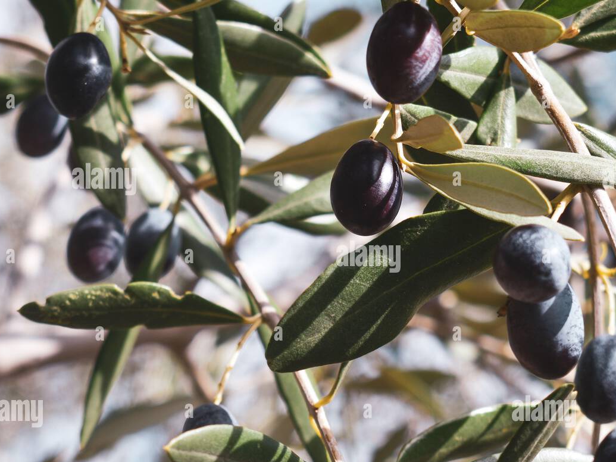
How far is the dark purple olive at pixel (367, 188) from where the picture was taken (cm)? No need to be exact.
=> About 22 centimetres.
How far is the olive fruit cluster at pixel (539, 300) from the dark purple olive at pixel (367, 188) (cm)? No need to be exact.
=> About 4 centimetres.
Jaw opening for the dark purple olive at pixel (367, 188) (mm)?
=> About 15 millimetres.
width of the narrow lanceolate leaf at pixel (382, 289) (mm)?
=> About 19 millimetres.
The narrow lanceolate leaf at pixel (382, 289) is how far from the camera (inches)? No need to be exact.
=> About 9 inches.
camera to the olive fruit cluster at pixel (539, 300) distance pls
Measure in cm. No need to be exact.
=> About 20 centimetres.
